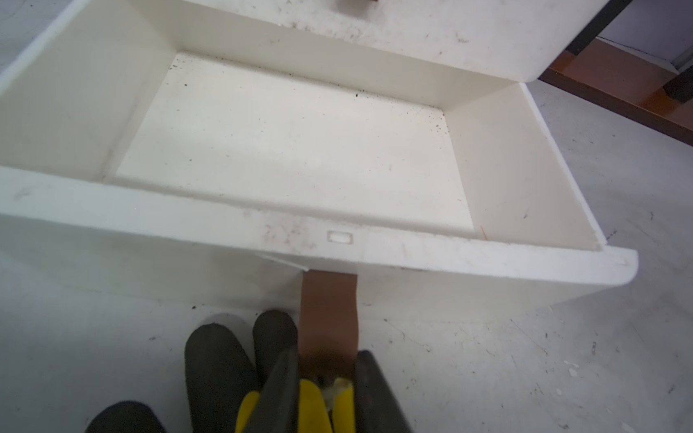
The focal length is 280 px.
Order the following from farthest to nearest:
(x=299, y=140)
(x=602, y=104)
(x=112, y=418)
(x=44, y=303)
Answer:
(x=602, y=104) → (x=299, y=140) → (x=44, y=303) → (x=112, y=418)

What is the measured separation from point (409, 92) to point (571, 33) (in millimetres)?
110

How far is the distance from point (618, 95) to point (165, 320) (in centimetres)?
52.3

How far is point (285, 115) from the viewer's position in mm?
204

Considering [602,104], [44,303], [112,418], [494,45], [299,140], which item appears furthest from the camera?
[602,104]

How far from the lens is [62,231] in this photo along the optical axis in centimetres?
7.5

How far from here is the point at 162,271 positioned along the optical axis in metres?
0.100

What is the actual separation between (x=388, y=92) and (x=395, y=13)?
4.10 inches

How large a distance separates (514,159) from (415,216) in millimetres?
68

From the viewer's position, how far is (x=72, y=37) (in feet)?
0.351

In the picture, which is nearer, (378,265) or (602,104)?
(378,265)

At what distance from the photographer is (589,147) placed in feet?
1.035

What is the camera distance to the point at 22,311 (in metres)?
0.117

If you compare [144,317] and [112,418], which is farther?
[144,317]

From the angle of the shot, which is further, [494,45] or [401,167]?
[401,167]

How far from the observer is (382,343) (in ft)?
0.515

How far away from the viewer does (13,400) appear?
105mm

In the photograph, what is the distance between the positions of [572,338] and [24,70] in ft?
1.015

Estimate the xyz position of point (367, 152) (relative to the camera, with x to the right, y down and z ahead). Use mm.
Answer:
(15, -46, 209)

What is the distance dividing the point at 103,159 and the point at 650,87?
24.36 inches

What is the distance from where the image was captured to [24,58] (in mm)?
91

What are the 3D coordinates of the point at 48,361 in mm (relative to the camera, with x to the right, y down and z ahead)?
(-129, 59, 113)

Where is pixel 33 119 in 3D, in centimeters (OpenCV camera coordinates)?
(-11.7, -3.4, 9.5)
